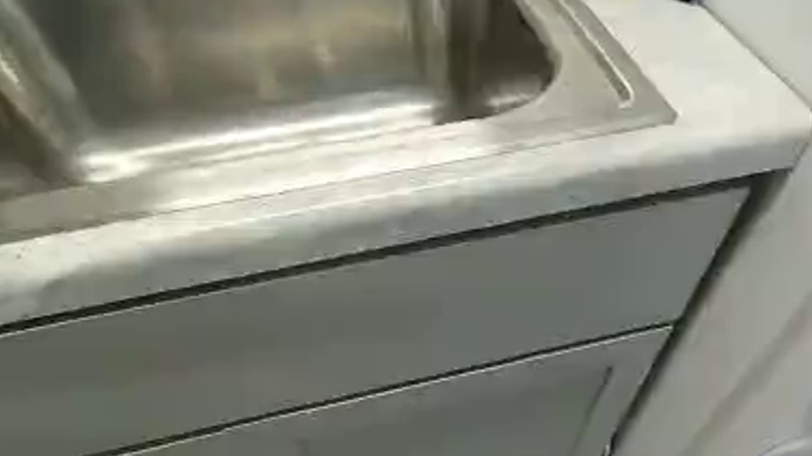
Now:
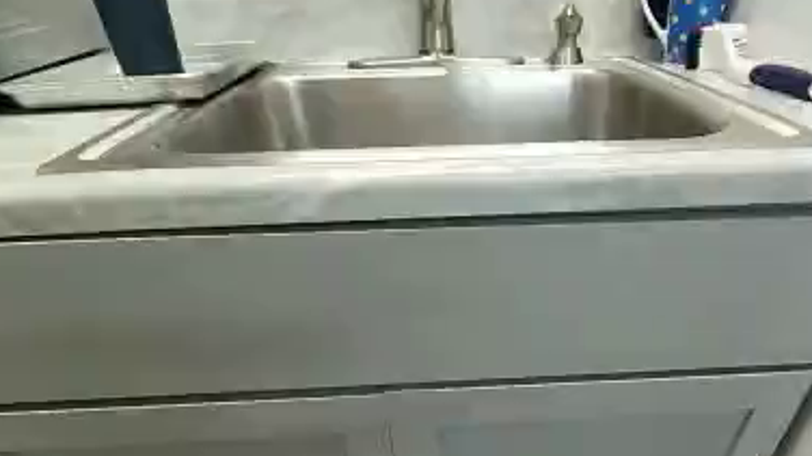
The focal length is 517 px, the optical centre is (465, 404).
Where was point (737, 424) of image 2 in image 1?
[599, 379]
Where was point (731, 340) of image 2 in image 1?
[578, 320]
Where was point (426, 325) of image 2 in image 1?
[236, 373]
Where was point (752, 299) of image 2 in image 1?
[594, 285]
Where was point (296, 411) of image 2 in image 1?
out of view
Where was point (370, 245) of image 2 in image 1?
[127, 325]
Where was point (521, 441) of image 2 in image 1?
[385, 431]
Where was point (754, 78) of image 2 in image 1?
out of view
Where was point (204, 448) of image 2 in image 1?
out of view
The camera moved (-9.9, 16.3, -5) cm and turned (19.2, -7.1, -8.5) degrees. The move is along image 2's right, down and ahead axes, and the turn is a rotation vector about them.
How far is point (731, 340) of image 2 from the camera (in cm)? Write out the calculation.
Match in image 1: (578, 320)
Lens distortion: small
With the camera's turn undone = (578, 320) rotated by (-19.2, 7.1, 8.5) degrees = (647, 518)
Shift in y = 518 − 340 = 178 px
Pixels from centre = 518 − 404 = 114 px
Depth = (focal length × move down − pixels from centre × move ahead) ÷ shift = (517 × 16.3 − 114 × (-5)) ÷ 178 = (8427.1 − (-570)) ÷ 178 = 8997.1 ÷ 178 = 50.5 cm
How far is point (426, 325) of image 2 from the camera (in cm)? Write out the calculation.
Match in image 1: (236, 373)
Lens distortion: small
With the camera's turn undone = (236, 373) rotated by (-19.2, 7.1, 8.5) degrees = (299, 518)
Shift in y = 518 − 325 = 193 px
Pixels from centre = 518 − 404 = 114 px
Depth = (focal length × move down − pixels from centre × move ahead) ÷ shift = (517 × 16.3 − 114 × (-5)) ÷ 193 = (8427.1 − (-570)) ÷ 193 = 8997.1 ÷ 193 = 46.6 cm
